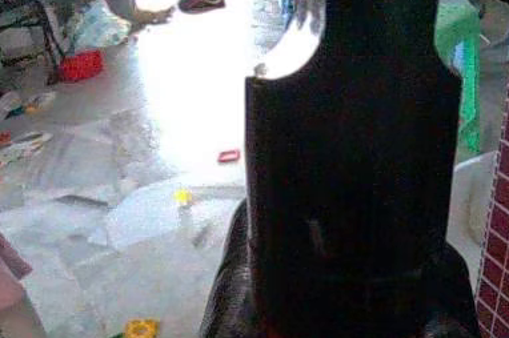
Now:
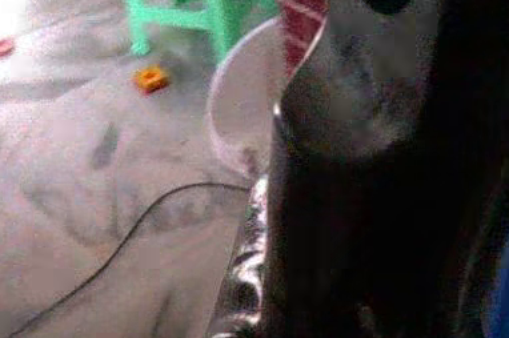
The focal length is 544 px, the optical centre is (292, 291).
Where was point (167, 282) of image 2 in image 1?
out of view
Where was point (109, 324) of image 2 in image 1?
out of view
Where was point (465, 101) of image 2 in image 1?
on the gripper
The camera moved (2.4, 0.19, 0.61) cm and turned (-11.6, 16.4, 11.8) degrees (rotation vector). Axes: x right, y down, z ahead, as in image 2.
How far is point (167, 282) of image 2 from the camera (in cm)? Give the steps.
Same point in image 1: out of view, so can't triangulate
Estimated depth ~ 102.3 cm
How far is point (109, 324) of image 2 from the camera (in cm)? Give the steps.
Same point in image 1: out of view, so can't triangulate
Estimated depth ~ 97.1 cm
